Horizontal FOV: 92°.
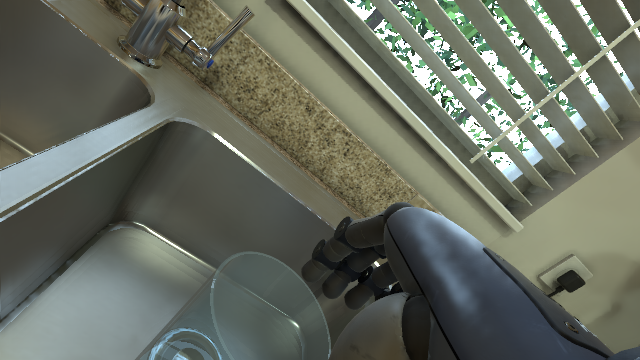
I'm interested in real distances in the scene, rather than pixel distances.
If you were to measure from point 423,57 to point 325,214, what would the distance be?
319 millimetres

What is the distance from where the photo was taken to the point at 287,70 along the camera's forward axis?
19.50 inches

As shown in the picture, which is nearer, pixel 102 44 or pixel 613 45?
pixel 102 44

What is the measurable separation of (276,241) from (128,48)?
1.012 feet

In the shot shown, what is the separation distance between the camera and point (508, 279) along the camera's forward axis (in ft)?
0.286

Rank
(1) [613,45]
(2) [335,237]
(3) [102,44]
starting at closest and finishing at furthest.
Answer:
(2) [335,237] < (3) [102,44] < (1) [613,45]

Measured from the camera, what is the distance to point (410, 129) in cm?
54.3

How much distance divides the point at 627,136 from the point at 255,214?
2.220 ft

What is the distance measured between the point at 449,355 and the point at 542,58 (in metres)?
0.631

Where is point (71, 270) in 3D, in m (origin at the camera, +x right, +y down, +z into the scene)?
(-0.263, 0.096, 0.329)

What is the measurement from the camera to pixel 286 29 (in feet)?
1.559

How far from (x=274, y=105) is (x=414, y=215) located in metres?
0.417

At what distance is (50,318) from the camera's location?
11.36 inches

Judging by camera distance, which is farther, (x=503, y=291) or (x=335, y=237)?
(x=335, y=237)

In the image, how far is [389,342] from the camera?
0.088 m

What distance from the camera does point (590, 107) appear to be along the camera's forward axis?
54.9cm

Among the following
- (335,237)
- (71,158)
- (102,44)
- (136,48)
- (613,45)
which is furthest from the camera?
(613,45)

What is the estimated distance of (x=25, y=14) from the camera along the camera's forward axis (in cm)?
33.2

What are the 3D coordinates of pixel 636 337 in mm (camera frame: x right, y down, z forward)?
(784, 390, 771)

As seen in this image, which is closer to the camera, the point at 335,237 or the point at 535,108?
the point at 335,237

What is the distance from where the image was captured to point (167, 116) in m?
0.339

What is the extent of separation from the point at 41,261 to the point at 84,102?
0.655 ft

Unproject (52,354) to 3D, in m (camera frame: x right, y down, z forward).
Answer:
(-0.234, 0.153, 0.272)
